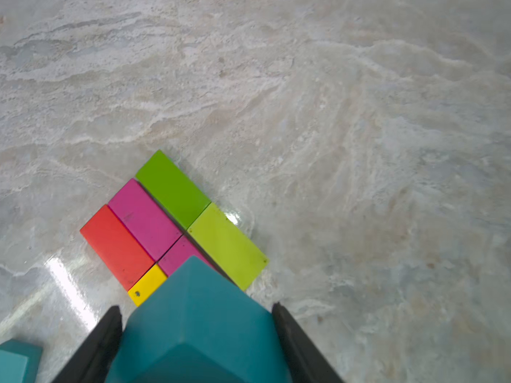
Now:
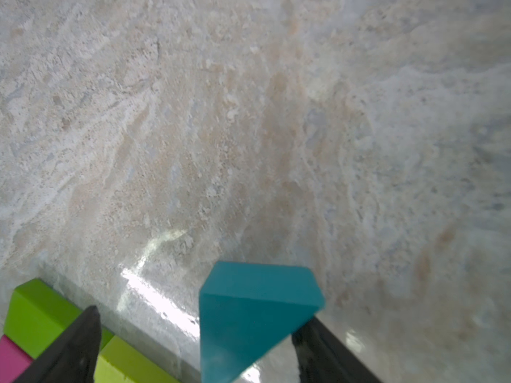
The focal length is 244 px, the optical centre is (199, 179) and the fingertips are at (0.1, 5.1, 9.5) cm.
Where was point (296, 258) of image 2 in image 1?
[336, 184]
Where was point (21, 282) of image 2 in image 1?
[147, 154]
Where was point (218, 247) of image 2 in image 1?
[296, 168]
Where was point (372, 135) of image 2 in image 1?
[382, 139]
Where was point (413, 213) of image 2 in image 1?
[392, 177]
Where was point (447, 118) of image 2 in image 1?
[412, 142]
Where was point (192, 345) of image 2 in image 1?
[263, 220]
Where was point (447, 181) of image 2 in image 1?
[408, 167]
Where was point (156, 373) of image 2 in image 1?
[235, 231]
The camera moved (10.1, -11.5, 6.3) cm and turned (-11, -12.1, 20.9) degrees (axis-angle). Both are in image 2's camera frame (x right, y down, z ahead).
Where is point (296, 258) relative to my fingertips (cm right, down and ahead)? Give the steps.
Match in image 1: (336, 184)
Lens distortion: small
Corrected for the turn = (336, 184) rotated by (11, 12.1, -20.9) degrees = (402, 64)
Shift in y = 64 - 258 = -194 px
Pixels from centre = 64 - 179 = -115 px
Depth = (focal length * move down - pixels from centre * move ahead) / shift = (244 * (-11.5) - (-115) * 6.3) / (-194) = (-2806 - (-724.5)) / (-194) = -2081.5 / (-194) = 10.7 cm
Right of the camera: about 4.3 cm
Down from the camera: about 3.2 cm
From the fingertips = (right, down, depth) - fingertips = (4.3, 3.2, 10.7) - (0.1, 5.1, 9.5) = (4.2, -1.9, 1.2) cm
Would the fingertips close on that exact spot? no
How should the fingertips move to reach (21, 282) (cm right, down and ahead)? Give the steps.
Match in image 1: (147, 154)
Lens distortion: small
Corrected for the turn = (147, 154) rotated by (11, 12.1, -20.9) degrees = (183, 119)
Shift in y = 119 - 282 = -163 px
Pixels from centre = 119 - 179 = -60 px
Depth = (focal length * move down - pixels from centre * move ahead) / shift = (244 * (-11.5) - (-60) * 6.3) / (-163) = (-2806 - (-378)) / (-163) = -2428 / (-163) = 14.9 cm
Right of the camera: about -10.9 cm
Down from the camera: about 5.9 cm
From the fingertips = (right, down, depth) - fingertips = (-10.9, 5.9, 14.9) - (0.1, 5.1, 9.5) = (-11.0, 0.8, 5.4) cm
Would the fingertips close on that exact spot? no
